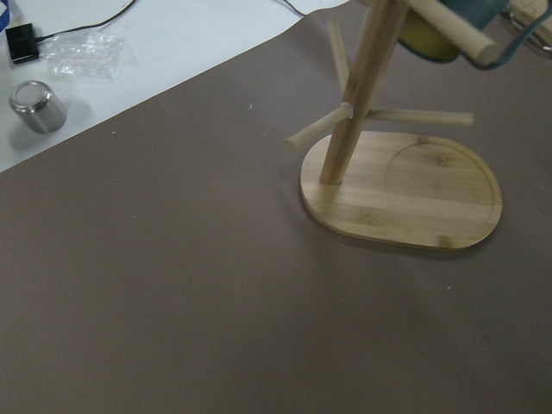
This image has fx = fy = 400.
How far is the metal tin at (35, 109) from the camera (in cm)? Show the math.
Actual size ≈ 5.8 cm
Edge pixels: (22, 121), (55, 93)
Apparent size = sqrt((55 - 22)^2 + (121 - 93)^2) = 43 px
Distance = focal length * actual size / apparent size = 400 * 5.8 / 43 = 54.0 cm
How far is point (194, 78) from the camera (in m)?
0.497
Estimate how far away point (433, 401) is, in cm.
35.9
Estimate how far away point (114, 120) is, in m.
0.468
